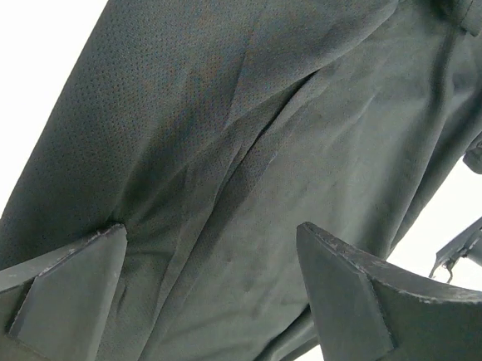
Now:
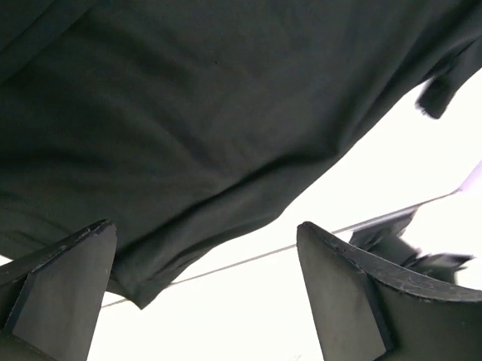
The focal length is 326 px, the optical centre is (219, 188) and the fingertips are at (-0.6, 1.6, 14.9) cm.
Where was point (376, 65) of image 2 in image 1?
[391, 197]
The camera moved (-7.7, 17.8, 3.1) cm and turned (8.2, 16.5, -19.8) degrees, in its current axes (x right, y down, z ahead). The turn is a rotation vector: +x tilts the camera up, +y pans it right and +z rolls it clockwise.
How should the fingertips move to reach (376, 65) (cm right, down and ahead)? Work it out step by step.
Same point in image 1: (391, 197)
Lens distortion: small
With the camera's turn undone = (391, 197) rotated by (-8.2, -16.5, 19.8) degrees = (269, 279)
Parallax in y = 279 - 65 = 214 px
Pixels from centre = 279 - 188 = 91 px
Depth = (focal length × move down - pixels from centre × move ahead) / parallax = (326 × 17.8 - 91 × 3.1) / 214 = (5802.8 - 282.1) / 214 = 5520.7 / 214 = 25.8 cm
Right of the camera ≈ 12.6 cm
Down from the camera ≈ -9.9 cm
Offset = (right, down, depth) - fingertips = (12.6, -9.9, 25.8) - (-0.6, 1.6, 14.9) = (13.2, -11.5, 10.9) cm
Between the fingers? no
